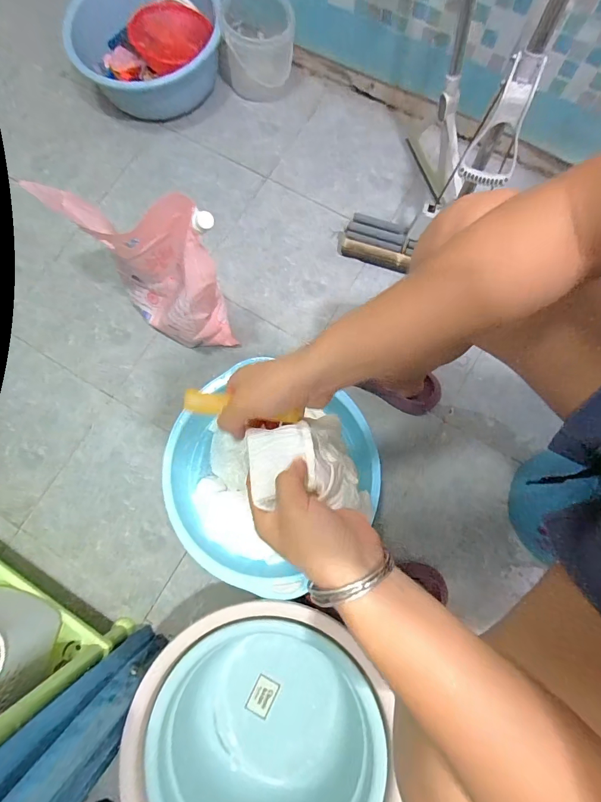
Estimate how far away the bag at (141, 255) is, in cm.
66.2
